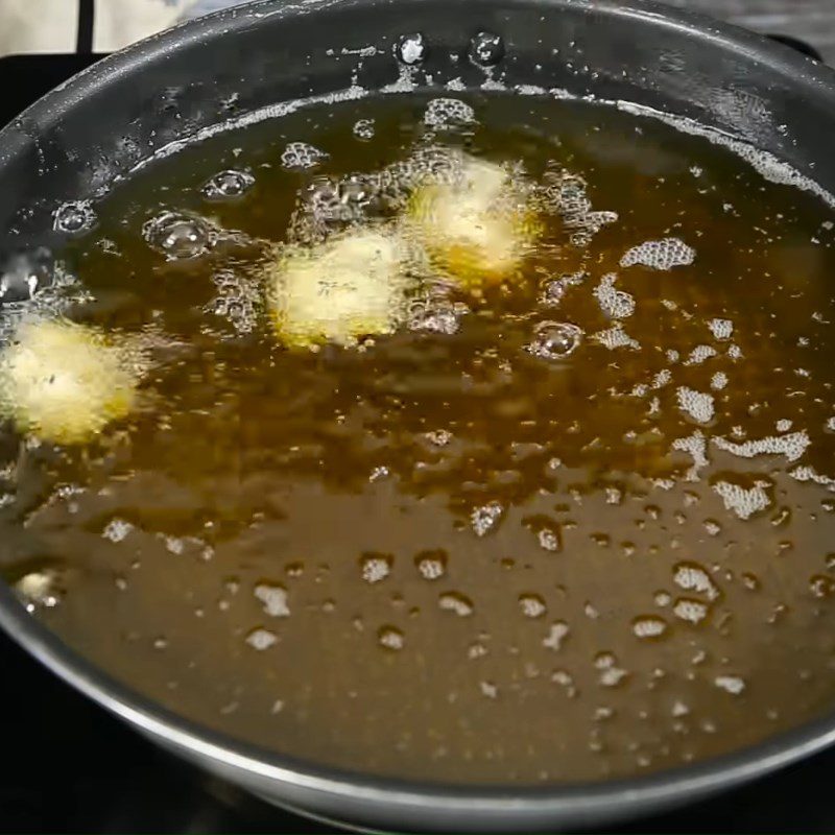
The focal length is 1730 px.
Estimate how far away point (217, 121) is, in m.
0.552
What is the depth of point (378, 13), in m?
0.545
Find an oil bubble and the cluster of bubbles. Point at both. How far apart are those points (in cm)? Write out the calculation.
Oil bubble: pixel (179, 236), depth ≈ 51.9 cm
Cluster of bubbles: pixel (660, 255), depth ≈ 52.2 cm
Offset across the image ≈ 14.5 cm
Depth offset = 52.2 - 51.9 = 0.3 cm
Total distance = √(offset across the image² + depth offset²) = √(14.5² + 0.3²) = 14.5 cm
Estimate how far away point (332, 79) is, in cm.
55.8
